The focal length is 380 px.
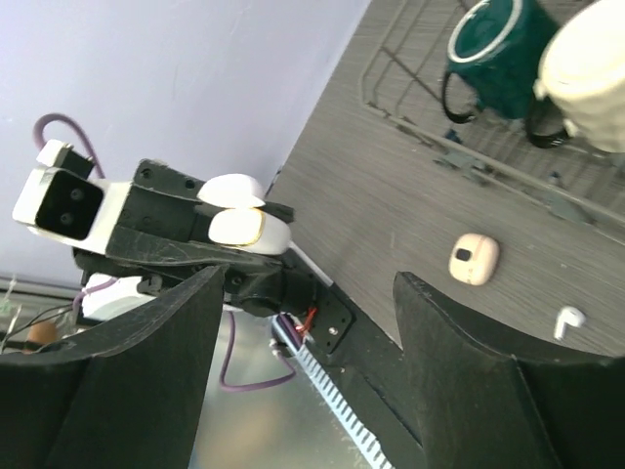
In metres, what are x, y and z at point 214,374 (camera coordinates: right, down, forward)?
(-0.188, 0.265, 0.717)

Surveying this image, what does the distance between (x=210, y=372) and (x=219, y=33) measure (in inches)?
23.98

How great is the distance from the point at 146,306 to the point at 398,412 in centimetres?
40.0

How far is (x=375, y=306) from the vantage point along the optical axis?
49.3cm

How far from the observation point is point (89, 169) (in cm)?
27.0

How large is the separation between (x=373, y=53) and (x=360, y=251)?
33.8 centimetres

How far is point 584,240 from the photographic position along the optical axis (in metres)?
0.344

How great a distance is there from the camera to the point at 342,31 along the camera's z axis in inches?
29.37

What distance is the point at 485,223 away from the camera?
1.364ft

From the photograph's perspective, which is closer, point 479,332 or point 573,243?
point 479,332

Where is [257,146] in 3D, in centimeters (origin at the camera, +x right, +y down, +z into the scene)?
(-11.4, -17.7, 77.2)

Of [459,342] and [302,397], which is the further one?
[302,397]

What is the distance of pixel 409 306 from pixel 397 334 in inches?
13.83

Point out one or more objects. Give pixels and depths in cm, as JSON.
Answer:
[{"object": "earbud", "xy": [566, 317], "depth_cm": 33.0}]

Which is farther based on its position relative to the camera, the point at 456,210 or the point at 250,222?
the point at 456,210

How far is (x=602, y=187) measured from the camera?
1.130ft

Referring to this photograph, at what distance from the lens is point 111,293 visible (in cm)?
48.0

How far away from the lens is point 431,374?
10.4cm
